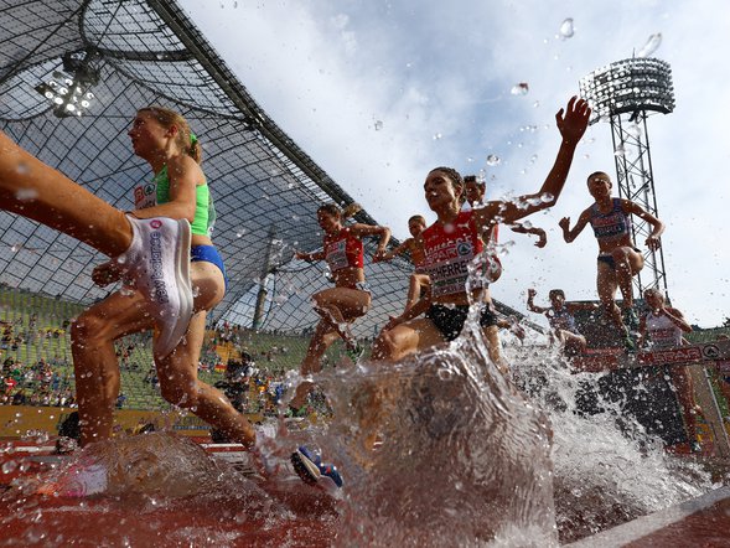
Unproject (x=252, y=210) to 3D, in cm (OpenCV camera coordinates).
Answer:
(-705, -399, 3131)

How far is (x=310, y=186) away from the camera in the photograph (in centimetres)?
2439

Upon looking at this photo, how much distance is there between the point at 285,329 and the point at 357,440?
40.8 meters

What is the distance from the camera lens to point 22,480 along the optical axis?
260 cm

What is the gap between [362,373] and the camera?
2.26 meters

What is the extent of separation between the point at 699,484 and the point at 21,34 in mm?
24952

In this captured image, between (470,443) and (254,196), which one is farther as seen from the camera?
(254,196)

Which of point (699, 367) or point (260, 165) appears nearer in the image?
point (699, 367)

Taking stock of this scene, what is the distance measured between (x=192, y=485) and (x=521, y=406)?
5.50 feet

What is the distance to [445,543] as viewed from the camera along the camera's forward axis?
1524 mm

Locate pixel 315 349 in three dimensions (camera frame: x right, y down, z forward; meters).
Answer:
(-0.52, 0.78, 5.22)

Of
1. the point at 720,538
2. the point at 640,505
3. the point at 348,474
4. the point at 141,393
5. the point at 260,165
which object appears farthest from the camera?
the point at 260,165

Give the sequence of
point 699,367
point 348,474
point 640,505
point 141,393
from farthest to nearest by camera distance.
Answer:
point 141,393 → point 699,367 → point 640,505 → point 348,474

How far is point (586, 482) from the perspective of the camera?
293 cm

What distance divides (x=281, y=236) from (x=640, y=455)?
102 feet

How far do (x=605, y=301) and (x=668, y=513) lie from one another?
16.4 ft

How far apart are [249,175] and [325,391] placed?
26709 millimetres

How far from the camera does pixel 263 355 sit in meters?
30.0

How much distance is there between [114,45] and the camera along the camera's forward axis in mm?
20096

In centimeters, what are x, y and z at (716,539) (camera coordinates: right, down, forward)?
(105, 80, 149)

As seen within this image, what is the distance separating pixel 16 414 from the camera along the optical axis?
40.6 ft

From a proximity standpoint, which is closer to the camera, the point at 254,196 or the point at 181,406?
the point at 181,406

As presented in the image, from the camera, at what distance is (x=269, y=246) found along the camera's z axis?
35763mm
